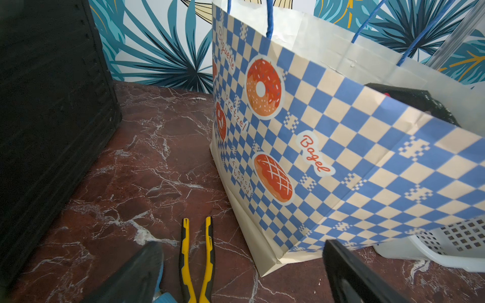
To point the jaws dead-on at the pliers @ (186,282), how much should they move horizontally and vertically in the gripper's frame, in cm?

Left 7.6 cm / down 16.4 cm

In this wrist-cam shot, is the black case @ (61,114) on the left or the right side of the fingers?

Left

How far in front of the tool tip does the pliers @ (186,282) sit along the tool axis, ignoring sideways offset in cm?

Approximately 6.7 cm

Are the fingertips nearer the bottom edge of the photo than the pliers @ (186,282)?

No

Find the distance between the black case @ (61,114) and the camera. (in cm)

Approximately 23.4 cm

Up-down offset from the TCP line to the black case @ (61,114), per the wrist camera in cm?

Up 2.4 cm

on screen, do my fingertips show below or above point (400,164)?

Below

